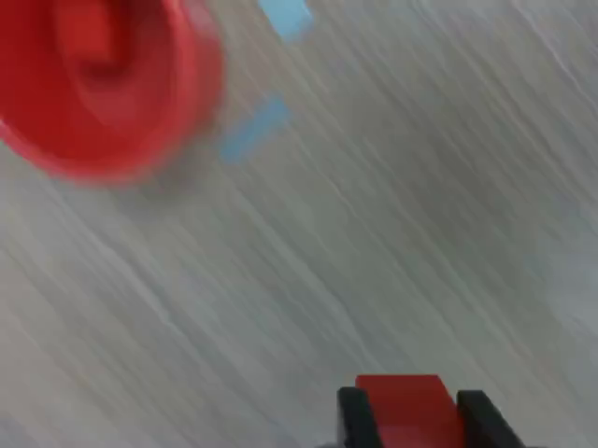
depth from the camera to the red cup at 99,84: 28.9cm
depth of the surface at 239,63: 28.0cm
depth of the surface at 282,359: 31.9cm
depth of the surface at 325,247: 29.8cm
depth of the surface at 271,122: 28.6cm
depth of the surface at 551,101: 26.4cm
